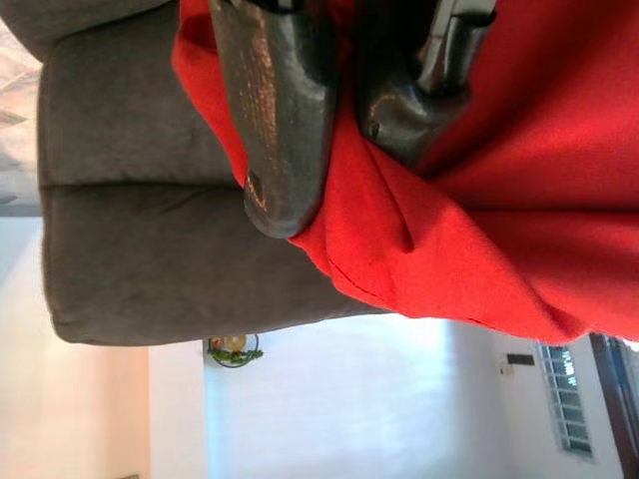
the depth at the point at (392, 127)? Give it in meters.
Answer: 0.057m.
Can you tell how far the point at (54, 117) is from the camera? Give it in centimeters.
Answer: 49.1cm.
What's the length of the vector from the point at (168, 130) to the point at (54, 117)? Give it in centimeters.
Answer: 14.0cm.
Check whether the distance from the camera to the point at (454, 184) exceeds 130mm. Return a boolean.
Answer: False
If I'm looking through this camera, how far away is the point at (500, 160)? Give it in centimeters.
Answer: 8.1cm.
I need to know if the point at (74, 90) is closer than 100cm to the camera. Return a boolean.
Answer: True
